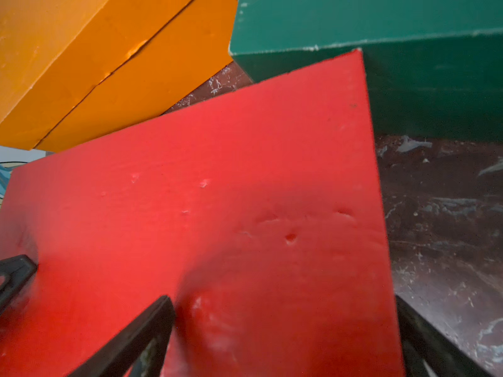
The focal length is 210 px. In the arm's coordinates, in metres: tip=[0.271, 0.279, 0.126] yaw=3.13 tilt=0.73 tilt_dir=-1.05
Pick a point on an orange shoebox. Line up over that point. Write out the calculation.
Orange shoebox: pixel (90, 66)
Going straight down, the gripper lands at: (278, 306)
Error right in the image ≈ -0.211 m
Error up in the image ≈ 0.177 m
Image right, in the arm's axes = (cos(yaw), sin(yaw)) = (cos(3.13), sin(3.13)) = (-1.000, 0.012)
Image up, in the arm's axes = (-sin(yaw), cos(yaw)) = (-0.012, -1.000)
Move = error right × image right + error up × image up = -0.211 × (-1.000, 0.012) + 0.177 × (-0.012, -1.000) = (0.209, -0.180) m
New position = tip + move = (0.271, 0.279) + (0.209, -0.180) = (0.480, 0.099) m
Length of the move = √(0.209² + (-0.180)²) = 0.276 m
Lined up before moving (within 0.02 m)? 0.276 ≥ 0.02, so no
